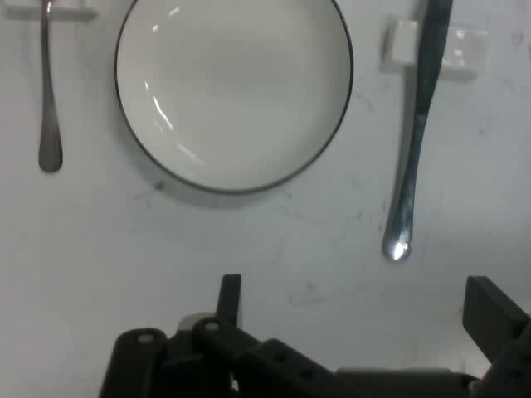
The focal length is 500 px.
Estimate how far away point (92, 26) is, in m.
0.42
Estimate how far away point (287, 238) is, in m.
0.43
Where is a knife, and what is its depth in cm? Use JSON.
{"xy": [419, 125], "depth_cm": 41.3}
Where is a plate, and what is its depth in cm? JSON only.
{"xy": [233, 92], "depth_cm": 41.8}
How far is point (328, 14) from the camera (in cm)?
39.5
